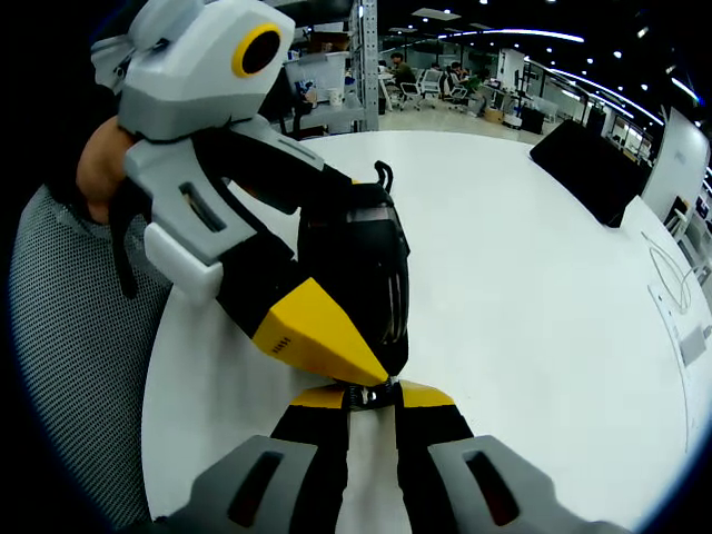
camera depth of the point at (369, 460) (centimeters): 9.6
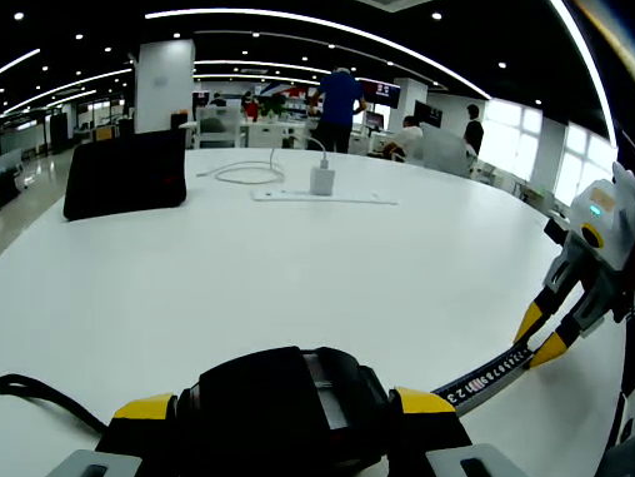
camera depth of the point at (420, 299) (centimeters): 25.7
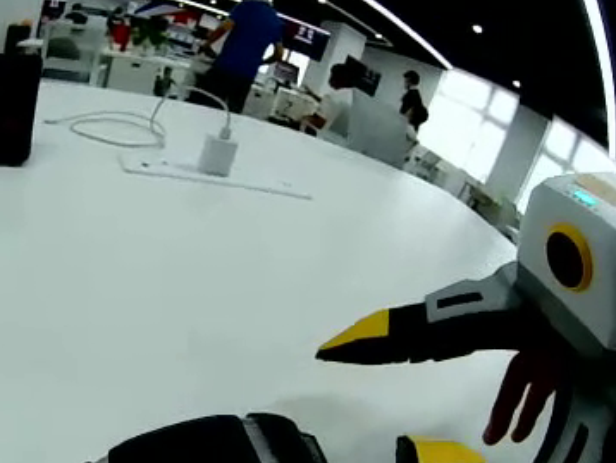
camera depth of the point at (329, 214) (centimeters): 56.1
